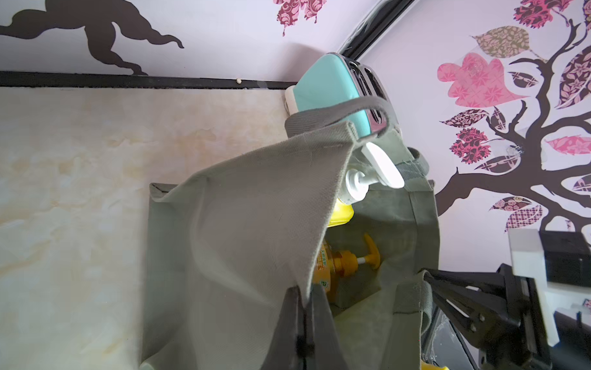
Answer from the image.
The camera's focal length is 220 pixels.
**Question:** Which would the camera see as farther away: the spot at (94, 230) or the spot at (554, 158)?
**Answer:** The spot at (554, 158).

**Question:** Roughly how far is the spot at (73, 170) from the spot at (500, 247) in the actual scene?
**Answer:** 90.2 cm.

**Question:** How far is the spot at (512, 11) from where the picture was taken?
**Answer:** 44.0 cm.

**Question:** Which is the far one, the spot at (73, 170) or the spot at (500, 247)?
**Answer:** The spot at (500, 247).

